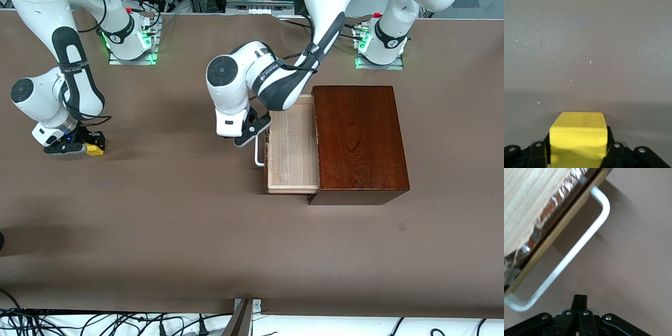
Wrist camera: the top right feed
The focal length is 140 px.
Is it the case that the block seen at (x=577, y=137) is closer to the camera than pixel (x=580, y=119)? Yes.
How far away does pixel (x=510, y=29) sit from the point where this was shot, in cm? 16.0 cm.
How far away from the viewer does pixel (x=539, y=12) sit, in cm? 15.6 cm.
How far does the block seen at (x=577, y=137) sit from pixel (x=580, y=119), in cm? 2.3 cm.
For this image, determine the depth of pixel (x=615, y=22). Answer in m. 0.151 m.
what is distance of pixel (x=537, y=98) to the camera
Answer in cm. 16.4 cm.
